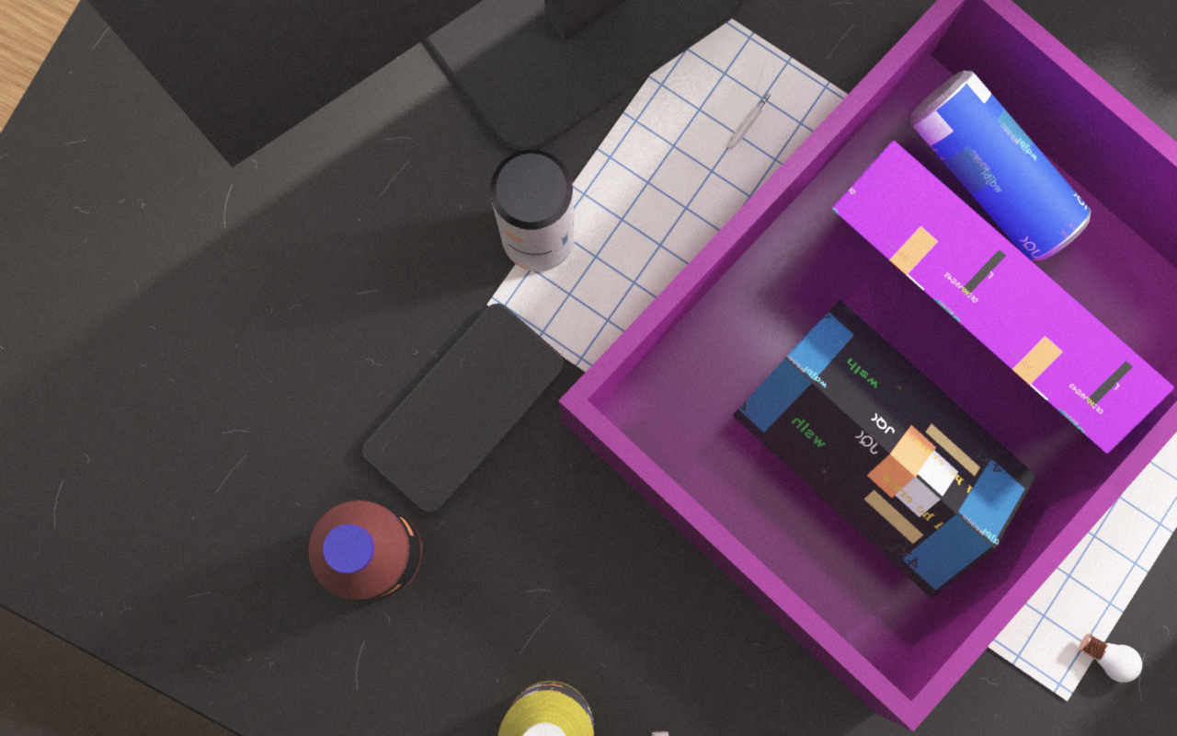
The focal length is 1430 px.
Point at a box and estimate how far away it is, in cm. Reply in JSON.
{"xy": [1002, 297], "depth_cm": 88.2}
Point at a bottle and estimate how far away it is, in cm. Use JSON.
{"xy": [364, 550], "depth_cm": 88.8}
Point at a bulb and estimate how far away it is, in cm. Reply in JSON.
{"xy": [1113, 658], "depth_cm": 98.3}
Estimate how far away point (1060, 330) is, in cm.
87.6
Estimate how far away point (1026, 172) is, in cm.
96.4
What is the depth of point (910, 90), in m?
1.064
